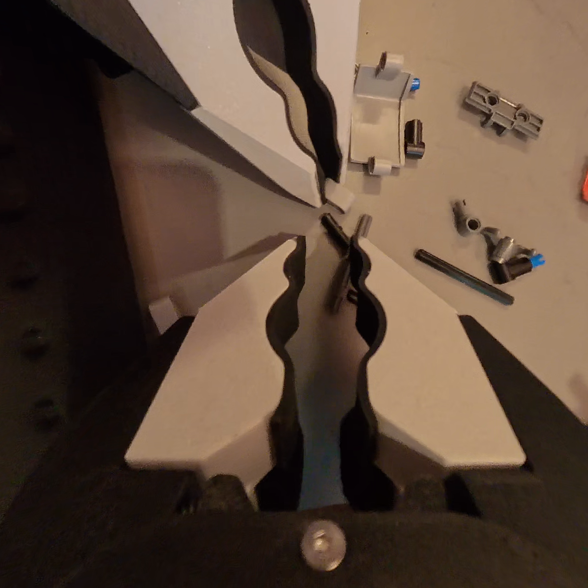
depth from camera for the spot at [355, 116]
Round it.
16 cm
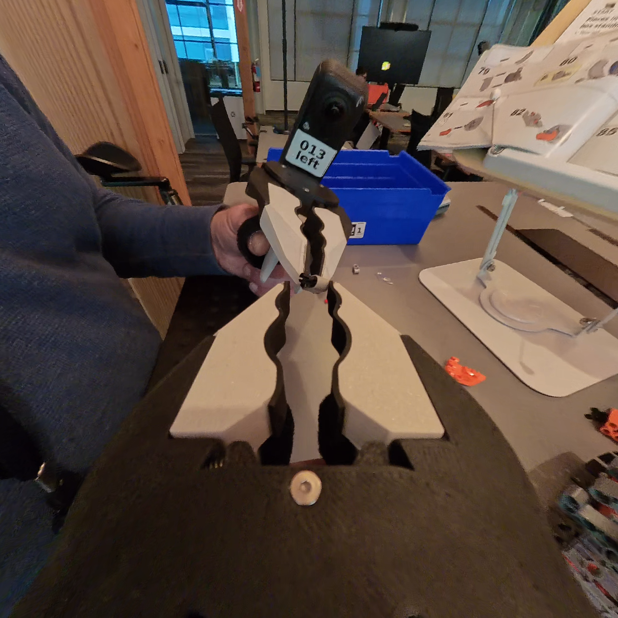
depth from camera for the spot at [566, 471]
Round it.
22 cm
